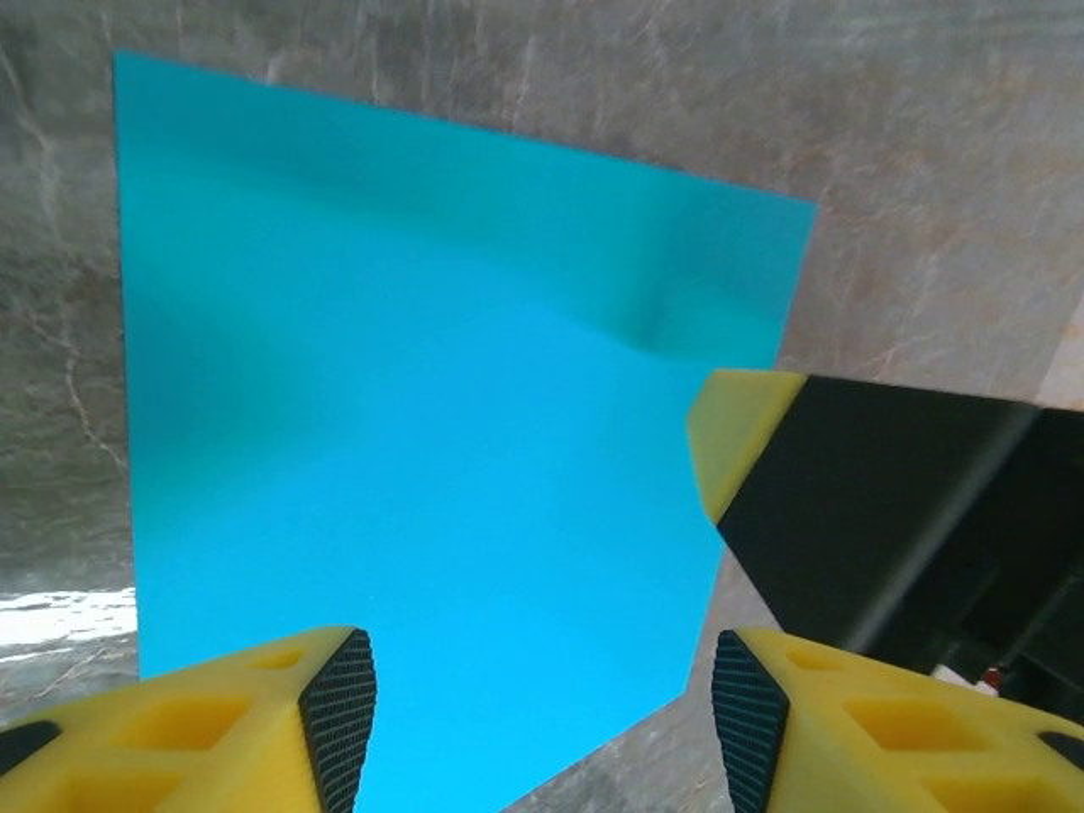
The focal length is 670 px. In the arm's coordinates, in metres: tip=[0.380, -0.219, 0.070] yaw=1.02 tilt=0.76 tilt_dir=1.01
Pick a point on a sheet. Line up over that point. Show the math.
Sheet: at (425, 409)
Going straight down, the gripper lands at: (352, 501)
Offset right in the picture ≈ 0.018 m
Offset up in the picture ≈ 0.013 m
Picture right, in the arm's axes = (cos(yaw), sin(yaw)) = (cos(1.02), sin(1.02)) = (0.523, 0.852)
Picture up, in the arm's axes = (-sin(yaw), cos(yaw)) = (-0.852, 0.523)
Move = offset right × picture right + offset up × picture up = 0.018 × (0.523, 0.852) + 0.013 × (-0.852, 0.523) = (-0.002, 0.022) m
Goal = tip + move = (0.380, -0.219) + (-0.002, 0.022) = (0.378, -0.197) m
Length of the move = √((-0.002)² + 0.022²) = 0.022 m
Lined up before the move (within 0.02 m)? 0.022 ≥ 0.02, so no
